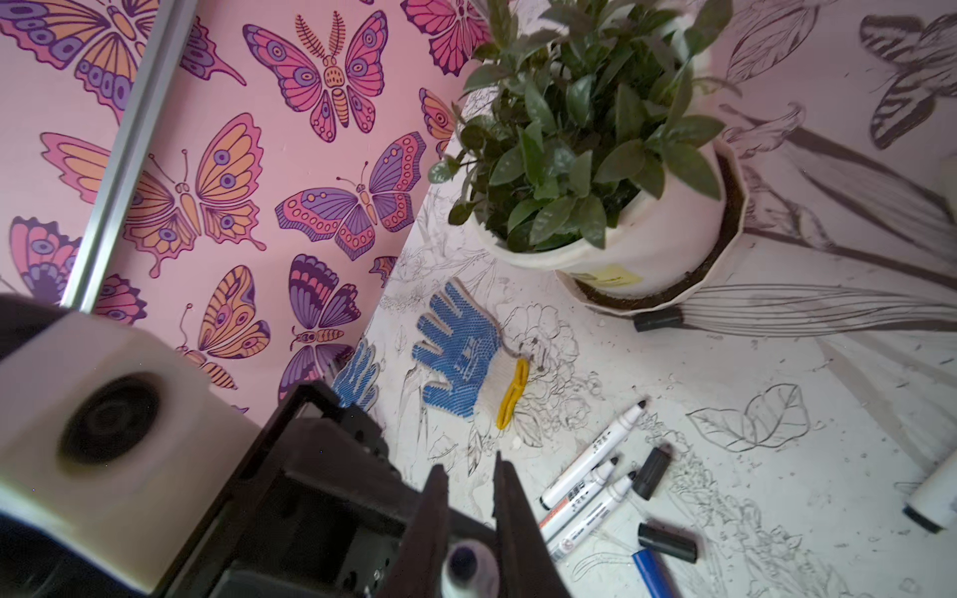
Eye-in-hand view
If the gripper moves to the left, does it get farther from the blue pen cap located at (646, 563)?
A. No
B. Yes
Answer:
B.
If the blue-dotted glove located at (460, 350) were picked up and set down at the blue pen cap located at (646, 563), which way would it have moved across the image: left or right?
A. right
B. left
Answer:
A.
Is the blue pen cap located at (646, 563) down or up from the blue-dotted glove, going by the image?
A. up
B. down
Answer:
B.
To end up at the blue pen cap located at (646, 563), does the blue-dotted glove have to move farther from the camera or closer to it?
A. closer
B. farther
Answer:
A.
